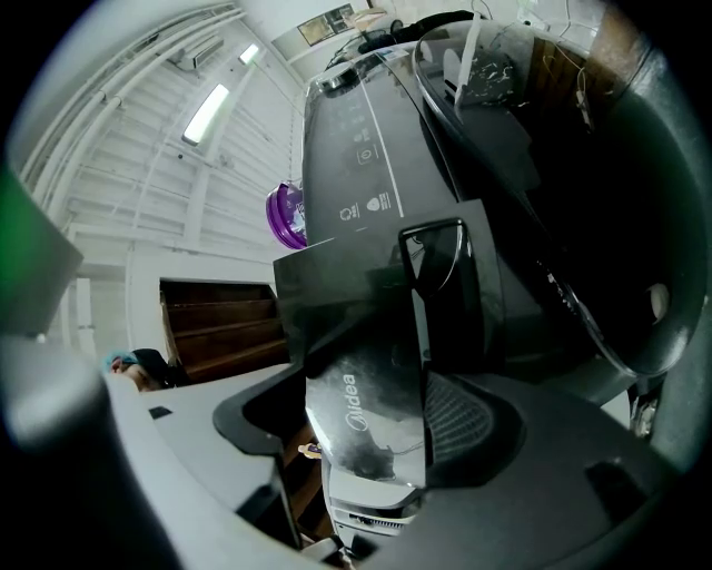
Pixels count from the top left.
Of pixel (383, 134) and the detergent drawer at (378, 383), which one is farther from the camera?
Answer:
pixel (383, 134)
